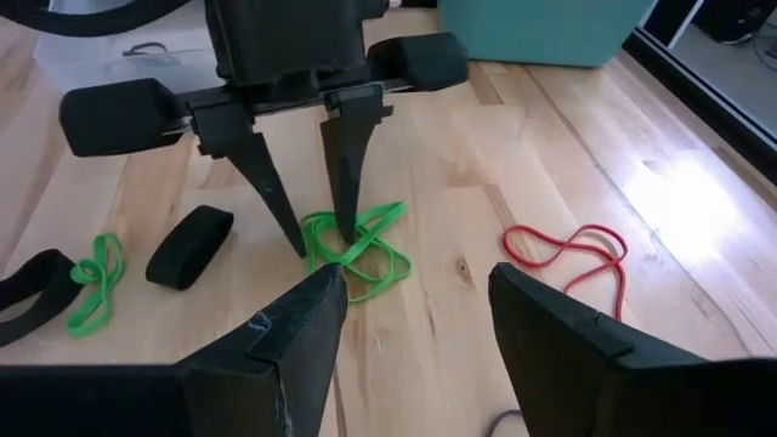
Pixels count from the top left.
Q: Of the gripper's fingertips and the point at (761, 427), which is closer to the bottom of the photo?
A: the point at (761, 427)
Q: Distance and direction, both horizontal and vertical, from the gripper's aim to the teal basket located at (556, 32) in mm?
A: 149 right, then 87 up
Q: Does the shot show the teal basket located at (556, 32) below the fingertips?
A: no
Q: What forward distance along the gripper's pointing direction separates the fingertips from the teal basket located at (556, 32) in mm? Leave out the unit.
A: 312
